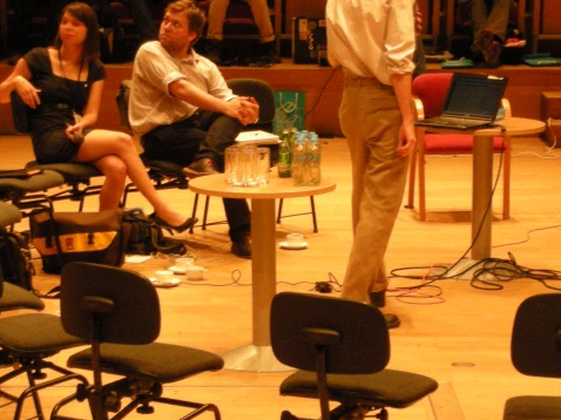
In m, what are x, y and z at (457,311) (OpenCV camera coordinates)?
(0.75, 0.43, 9.87)

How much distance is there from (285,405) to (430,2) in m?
11.3

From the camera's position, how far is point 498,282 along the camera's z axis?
10704 millimetres

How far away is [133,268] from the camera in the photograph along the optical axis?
11181 millimetres

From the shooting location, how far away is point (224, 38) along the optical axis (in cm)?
1857

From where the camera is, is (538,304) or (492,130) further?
(492,130)

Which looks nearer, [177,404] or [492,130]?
[177,404]

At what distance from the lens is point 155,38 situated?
58.8 ft

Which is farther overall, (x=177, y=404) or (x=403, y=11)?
(x=403, y=11)

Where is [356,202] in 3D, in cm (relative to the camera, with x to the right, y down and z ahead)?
(30, -3, 937)

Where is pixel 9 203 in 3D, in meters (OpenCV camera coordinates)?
(-1.17, -0.03, 10.12)

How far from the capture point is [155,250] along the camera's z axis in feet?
38.0

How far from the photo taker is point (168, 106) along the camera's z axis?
11.7 meters

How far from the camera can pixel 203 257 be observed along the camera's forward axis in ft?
37.9

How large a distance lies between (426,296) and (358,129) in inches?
64.5

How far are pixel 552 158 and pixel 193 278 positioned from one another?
19.6 ft

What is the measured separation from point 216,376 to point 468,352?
40.5 inches

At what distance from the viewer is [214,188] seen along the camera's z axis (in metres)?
8.20

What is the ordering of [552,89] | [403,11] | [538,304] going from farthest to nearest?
1. [552,89]
2. [403,11]
3. [538,304]

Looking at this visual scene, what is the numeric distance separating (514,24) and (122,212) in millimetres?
7945

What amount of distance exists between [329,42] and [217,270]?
249 cm

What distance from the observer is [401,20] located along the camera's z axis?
8.47m

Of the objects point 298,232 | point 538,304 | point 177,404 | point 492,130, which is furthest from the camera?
point 298,232
